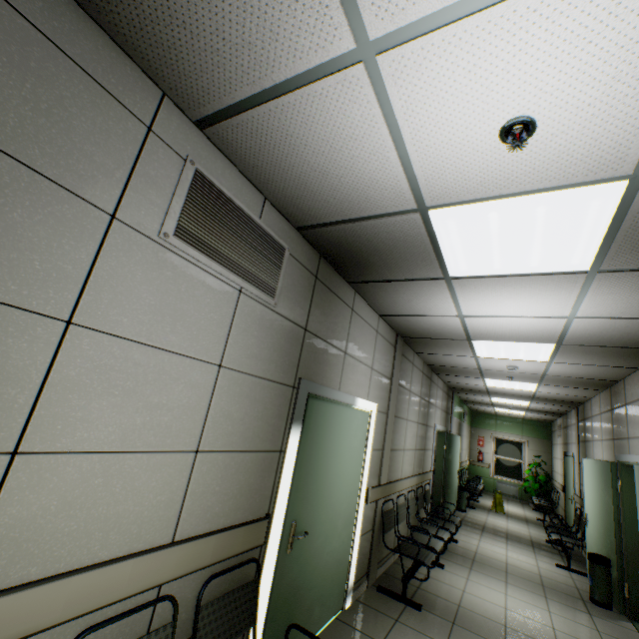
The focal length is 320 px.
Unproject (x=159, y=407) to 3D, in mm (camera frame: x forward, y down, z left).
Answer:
(1593, 441, 799)

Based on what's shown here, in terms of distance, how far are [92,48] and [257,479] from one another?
2.46 metres

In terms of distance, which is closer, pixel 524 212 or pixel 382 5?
pixel 382 5

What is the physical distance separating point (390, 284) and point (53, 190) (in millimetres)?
2622

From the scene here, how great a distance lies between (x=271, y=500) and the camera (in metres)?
2.36

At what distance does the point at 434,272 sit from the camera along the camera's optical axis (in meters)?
2.78

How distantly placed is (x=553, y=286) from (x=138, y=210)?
301 cm

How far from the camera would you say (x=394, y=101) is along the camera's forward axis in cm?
139

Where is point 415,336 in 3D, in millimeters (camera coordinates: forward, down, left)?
(4816, 263, -1452)

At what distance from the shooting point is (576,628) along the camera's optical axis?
3975 millimetres

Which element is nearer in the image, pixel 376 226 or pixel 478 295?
pixel 376 226

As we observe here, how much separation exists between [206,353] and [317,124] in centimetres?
135

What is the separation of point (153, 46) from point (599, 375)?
259 inches

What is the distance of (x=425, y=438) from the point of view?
6738 millimetres

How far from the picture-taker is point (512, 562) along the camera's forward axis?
5.86 m

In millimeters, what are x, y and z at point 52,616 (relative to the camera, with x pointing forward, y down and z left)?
(1190, 1107, 995)

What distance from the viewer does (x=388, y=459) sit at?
457 cm

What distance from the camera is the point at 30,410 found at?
1.16 m

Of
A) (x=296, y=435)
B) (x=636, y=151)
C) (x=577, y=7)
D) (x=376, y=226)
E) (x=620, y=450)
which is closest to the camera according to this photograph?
(x=577, y=7)

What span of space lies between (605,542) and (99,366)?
747 centimetres

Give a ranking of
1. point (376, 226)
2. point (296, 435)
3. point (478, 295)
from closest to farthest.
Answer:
point (376, 226), point (296, 435), point (478, 295)

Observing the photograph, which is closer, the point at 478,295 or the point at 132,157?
the point at 132,157

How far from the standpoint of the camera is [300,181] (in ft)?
6.53
